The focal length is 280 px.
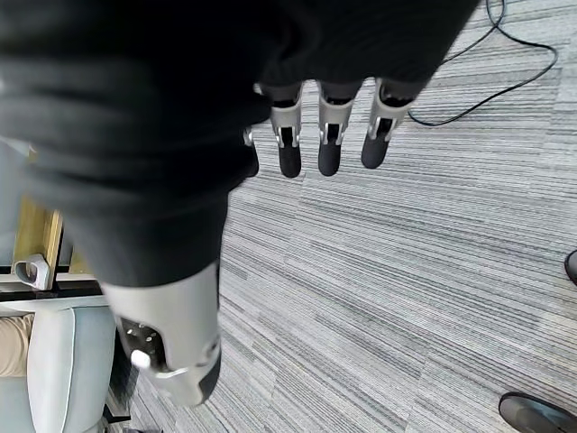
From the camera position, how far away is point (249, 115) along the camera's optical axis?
6.2cm

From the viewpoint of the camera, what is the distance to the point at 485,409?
1.685ft

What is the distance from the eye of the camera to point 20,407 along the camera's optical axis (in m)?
1.283

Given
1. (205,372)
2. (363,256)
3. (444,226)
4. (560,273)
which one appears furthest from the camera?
(363,256)

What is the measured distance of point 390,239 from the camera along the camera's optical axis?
2.159ft

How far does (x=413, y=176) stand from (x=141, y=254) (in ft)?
2.234

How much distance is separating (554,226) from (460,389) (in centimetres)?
33.9

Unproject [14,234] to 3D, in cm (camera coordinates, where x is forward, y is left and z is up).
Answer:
(100.6, 93.3, -1.7)

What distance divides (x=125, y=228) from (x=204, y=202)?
0.61 inches

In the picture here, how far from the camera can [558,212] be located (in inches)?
18.72

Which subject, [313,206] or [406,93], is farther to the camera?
[313,206]

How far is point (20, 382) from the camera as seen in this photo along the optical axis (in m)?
1.370

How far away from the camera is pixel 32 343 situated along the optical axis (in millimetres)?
1318

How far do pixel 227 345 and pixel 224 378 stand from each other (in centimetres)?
11.4

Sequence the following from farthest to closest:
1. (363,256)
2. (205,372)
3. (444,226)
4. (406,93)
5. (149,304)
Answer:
(363,256)
(444,226)
(406,93)
(205,372)
(149,304)

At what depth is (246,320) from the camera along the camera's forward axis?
948 millimetres

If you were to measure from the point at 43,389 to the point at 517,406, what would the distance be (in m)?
1.554

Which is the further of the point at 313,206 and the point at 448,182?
the point at 313,206

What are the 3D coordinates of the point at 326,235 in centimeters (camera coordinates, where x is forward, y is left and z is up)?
(77.0, -13.9, -1.6)

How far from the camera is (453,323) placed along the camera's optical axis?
1.842ft

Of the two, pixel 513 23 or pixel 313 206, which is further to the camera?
pixel 313 206

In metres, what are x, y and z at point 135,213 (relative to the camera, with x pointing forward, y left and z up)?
(0.051, 0.025, 0.003)

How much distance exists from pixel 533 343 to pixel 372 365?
0.303 m
